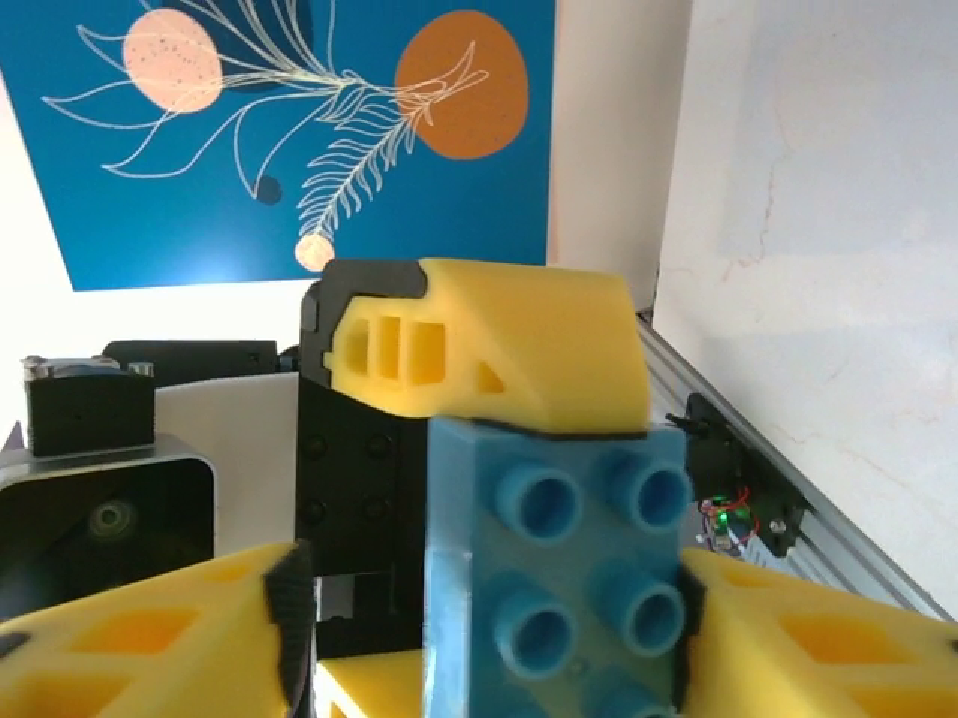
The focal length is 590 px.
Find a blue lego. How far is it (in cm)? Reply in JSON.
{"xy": [557, 609], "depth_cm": 6.9}
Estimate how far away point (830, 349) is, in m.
0.451
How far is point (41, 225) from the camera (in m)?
0.678
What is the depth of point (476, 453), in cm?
7.0
